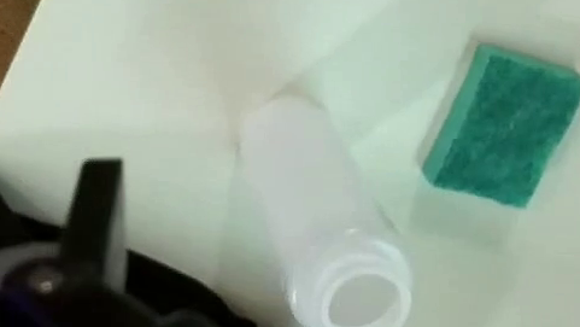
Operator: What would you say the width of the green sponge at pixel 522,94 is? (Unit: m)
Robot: 0.062 metres.
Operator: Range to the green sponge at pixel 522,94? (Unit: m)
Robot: 0.477 metres.
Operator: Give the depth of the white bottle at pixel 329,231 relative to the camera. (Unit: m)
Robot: 0.348 metres.
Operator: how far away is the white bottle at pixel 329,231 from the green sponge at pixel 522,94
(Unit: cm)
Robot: 18.6 centimetres.
